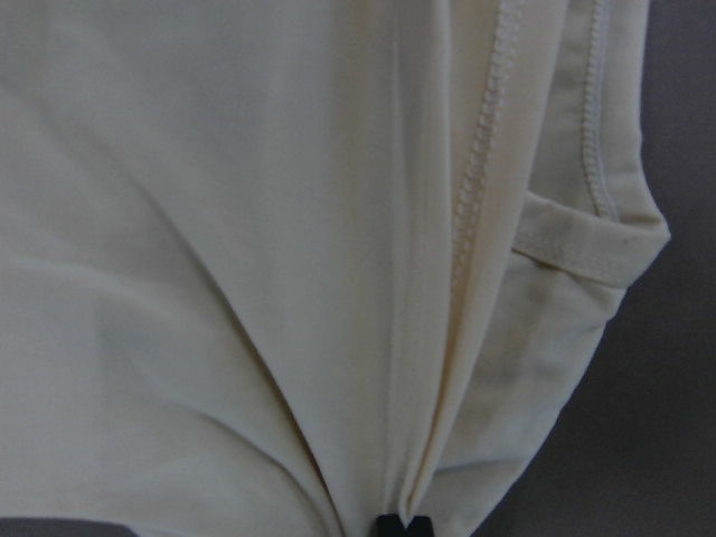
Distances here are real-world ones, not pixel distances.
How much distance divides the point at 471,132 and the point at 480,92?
13 millimetres

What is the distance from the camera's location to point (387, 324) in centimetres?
15.8

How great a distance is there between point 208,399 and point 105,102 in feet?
0.33

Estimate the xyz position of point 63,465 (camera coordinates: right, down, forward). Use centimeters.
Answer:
(-9.2, 6.2, 16.1)

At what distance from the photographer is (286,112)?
0.16 m

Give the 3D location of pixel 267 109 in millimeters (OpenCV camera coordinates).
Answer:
(-29, -50, 164)

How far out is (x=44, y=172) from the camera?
0.17 metres

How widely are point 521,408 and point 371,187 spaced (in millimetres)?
81

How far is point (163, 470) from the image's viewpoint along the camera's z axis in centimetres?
15.9

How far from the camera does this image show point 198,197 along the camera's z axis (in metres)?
0.16

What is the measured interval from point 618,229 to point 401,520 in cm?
10.6

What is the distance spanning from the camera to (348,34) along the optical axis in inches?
6.42

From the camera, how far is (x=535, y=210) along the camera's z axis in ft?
0.52

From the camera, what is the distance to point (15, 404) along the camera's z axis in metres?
0.16

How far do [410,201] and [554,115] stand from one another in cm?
5.1

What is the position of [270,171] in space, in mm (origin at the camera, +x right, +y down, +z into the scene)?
(-28, -30, 162)

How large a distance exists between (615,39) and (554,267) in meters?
0.07

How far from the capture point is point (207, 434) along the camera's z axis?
16.0 centimetres
